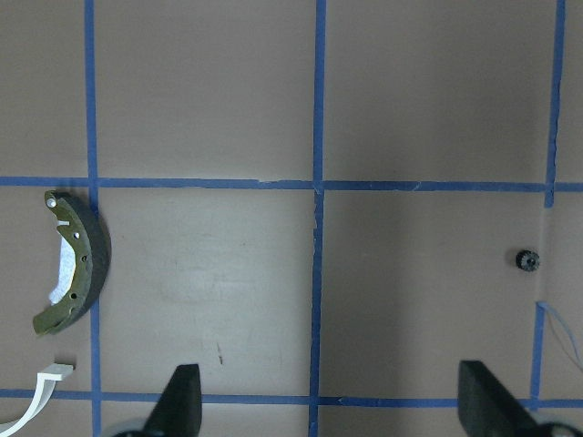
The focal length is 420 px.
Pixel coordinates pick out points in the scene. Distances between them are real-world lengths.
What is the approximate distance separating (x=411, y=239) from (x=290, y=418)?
23.8 cm

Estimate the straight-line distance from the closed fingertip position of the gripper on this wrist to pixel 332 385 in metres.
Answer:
0.330

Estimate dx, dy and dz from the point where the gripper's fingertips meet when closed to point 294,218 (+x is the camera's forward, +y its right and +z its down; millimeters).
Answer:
(289, -12, -59)

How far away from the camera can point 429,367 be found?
0.461 meters

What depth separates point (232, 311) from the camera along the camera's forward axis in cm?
45.9

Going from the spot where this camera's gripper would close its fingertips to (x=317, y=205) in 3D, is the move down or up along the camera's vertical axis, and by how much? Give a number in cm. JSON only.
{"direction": "up", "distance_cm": 7.3}

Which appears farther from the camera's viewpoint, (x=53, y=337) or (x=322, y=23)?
(x=53, y=337)

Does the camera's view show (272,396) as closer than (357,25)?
No

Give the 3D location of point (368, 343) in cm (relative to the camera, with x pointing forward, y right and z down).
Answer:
(45.9, 8.1, 13.4)

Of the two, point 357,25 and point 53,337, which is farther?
point 53,337

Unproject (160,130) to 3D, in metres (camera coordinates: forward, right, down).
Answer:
(0.444, -0.140, -0.094)

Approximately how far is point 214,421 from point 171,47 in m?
0.405

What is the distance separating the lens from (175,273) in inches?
17.96

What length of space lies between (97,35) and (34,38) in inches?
2.63

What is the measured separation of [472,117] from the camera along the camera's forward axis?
1.437ft

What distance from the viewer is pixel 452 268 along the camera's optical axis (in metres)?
0.451

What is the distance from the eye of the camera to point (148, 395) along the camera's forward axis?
46.8 centimetres

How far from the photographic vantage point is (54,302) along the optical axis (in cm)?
45.0

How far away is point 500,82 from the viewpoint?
1.426 ft

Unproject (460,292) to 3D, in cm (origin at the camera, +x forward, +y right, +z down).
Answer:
(45.3, 17.9, 7.8)

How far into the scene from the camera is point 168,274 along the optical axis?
1.498 ft

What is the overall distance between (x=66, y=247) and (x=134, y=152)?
4.79 inches

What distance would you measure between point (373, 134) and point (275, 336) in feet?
0.788

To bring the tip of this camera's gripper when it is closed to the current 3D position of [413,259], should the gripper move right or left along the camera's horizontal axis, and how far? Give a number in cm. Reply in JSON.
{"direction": "right", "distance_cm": 11.5}

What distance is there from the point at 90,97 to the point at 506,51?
43.4 centimetres
